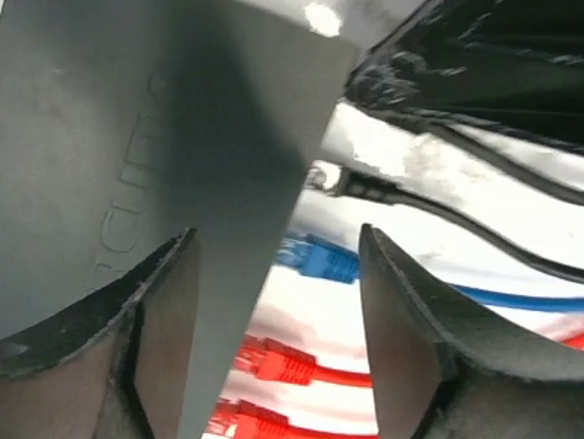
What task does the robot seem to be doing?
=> It seems to be plugging cables into or unplugging them from a dark box-shaped device.
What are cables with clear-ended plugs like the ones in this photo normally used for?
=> They are normally used to connect devices to a wired network.
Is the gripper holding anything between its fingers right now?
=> No, the gripper's fingers are open with nothing clasped between them.
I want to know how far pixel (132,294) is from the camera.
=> The z-distance from the camera to pixel (132,294) is 100 millimeters.
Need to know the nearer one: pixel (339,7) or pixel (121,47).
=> Comparing how far pixel (339,7) and pixel (121,47) are from the camera, the nearer is pixel (121,47).
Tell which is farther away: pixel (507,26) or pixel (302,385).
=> Between pixel (302,385) and pixel (507,26), the one that lies farther from the camera is pixel (302,385).
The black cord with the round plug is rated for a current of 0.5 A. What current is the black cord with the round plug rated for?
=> 0.5 A
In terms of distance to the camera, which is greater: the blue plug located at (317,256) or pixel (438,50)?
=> As for the blue plug located at (317,256) and pixel (438,50), the farther away is the blue plug located at (317,256).
